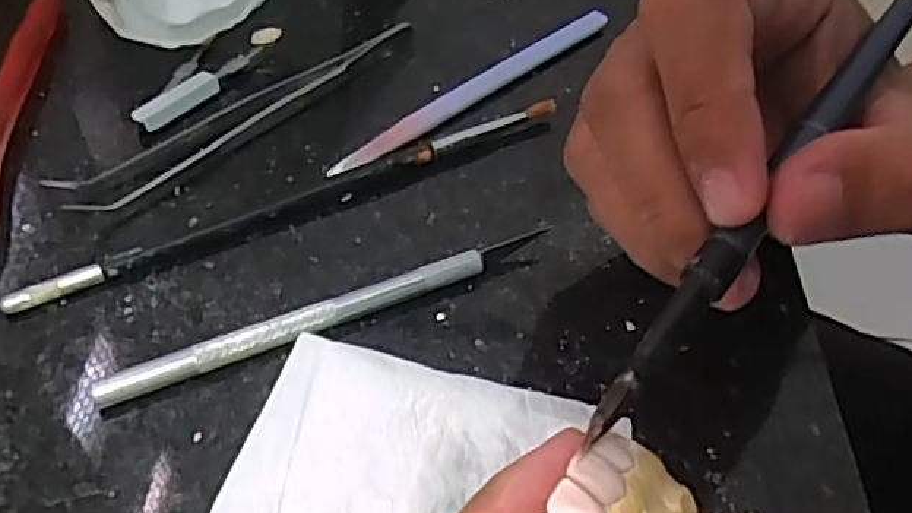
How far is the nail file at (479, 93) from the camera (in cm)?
30.4
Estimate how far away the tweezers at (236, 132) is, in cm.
28.8
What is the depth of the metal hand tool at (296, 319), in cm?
23.6
